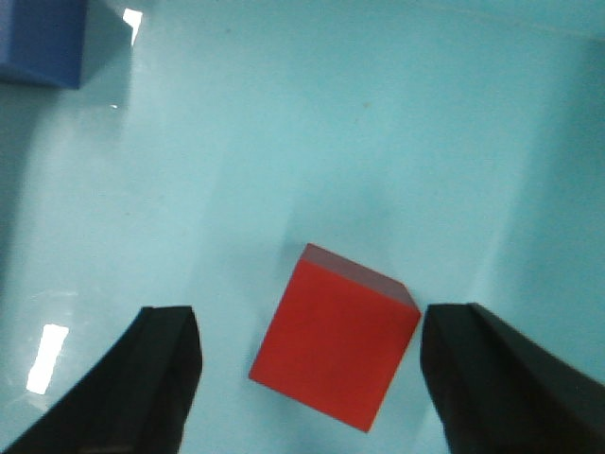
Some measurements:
[request] Guess how far the spot at pixel (181, 394) is from the lens.
[reply] Around 10.0 centimeters.
[request] distance camera the spot at pixel (591, 77)
[reply] It's 15.7 centimeters away.
[request] How far from the camera would you say the spot at pixel (546, 111) is?
[reply] 15.9 centimeters or so.
[request] Which is nearer to the camera, would you say: the spot at pixel (181, 283) or the spot at pixel (282, 341)?
[reply] The closer one is the spot at pixel (282, 341).
[request] What distance separates the spot at pixel (390, 102) from the camera?
[reply] Approximately 16.2 centimeters.
[request] Work out how far the spot at pixel (302, 124) is from the camera's viewpoint.
[reply] I'd estimate 16.5 centimeters.
